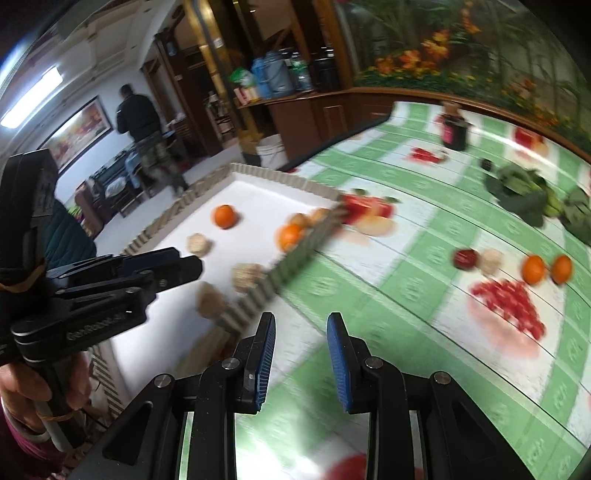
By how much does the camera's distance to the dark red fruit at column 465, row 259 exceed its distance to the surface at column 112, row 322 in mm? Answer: Along the optical axis, the dark red fruit at column 465, row 259 is offset behind the surface at column 112, row 322 by 92 millimetres.
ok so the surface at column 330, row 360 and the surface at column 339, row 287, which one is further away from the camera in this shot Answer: Seen from the camera, of the surface at column 330, row 360 and the surface at column 339, row 287 the further one is the surface at column 339, row 287.
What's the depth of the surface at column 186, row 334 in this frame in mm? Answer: The distance from the camera to the surface at column 186, row 334 is 202 millimetres.
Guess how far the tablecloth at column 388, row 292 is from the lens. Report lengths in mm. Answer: The image puts the tablecloth at column 388, row 292 at a depth of 186 millimetres.
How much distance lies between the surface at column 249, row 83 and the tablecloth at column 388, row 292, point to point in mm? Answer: The Euclidean distance from the surface at column 249, row 83 to the tablecloth at column 388, row 292 measures 1909 millimetres.
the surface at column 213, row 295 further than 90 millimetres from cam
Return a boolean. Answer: True
